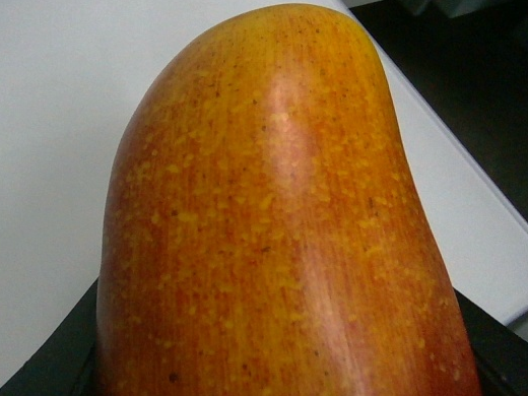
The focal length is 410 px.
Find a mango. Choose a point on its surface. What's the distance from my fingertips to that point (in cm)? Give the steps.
Where the fingertips would meet: at (255, 258), depth ≈ 10.0 cm
Mango: at (281, 217), depth ≈ 5.5 cm
Forward = object depth − fingertip depth = 5.5 − 10.0 = -4.5 cm
Right of the fingertips ≈ 0.0 cm
Down from the fingertips ≈ -1.6 cm
Total distance = √(forward² + right² + down²) = √((-4.5)² + 0.0² + (-1.6)²) = 4.8 cm
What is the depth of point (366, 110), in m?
0.065
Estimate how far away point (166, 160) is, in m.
0.061
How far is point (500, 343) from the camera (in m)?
0.067
